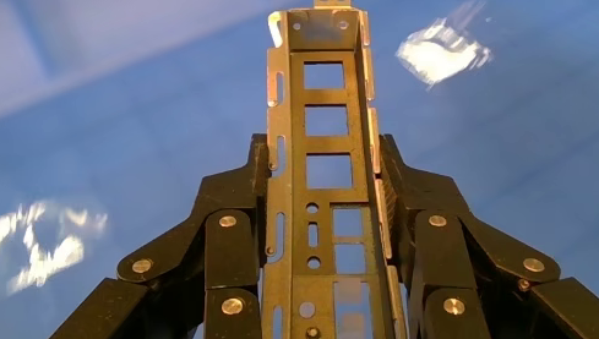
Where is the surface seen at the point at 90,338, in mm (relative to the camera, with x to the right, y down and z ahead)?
(-35, 28, 88)

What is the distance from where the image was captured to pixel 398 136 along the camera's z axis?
240 mm

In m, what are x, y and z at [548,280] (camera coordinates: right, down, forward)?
(0.048, 0.021, 0.104)

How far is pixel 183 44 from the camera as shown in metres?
0.28

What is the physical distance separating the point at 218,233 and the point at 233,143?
0.13 m

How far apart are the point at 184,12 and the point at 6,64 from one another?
0.09 metres

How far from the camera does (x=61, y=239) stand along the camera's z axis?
0.21 metres

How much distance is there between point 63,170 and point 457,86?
18.7 centimetres

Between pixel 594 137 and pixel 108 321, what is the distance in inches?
8.89

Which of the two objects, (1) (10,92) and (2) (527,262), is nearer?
(2) (527,262)

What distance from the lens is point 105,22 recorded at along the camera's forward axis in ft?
0.82

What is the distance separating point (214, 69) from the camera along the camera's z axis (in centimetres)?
26.7

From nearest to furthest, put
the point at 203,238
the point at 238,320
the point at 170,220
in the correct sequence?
the point at 238,320
the point at 203,238
the point at 170,220

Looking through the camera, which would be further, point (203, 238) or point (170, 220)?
point (170, 220)

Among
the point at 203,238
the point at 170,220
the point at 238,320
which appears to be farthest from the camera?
the point at 170,220

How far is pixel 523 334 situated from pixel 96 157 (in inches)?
7.45

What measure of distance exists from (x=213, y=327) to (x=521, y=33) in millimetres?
254

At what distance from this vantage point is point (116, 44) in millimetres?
260

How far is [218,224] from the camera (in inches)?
4.66

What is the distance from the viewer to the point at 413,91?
0.26 metres

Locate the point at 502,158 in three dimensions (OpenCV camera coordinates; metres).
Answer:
(0.088, -0.005, 0.233)

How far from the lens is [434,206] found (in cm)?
12.7
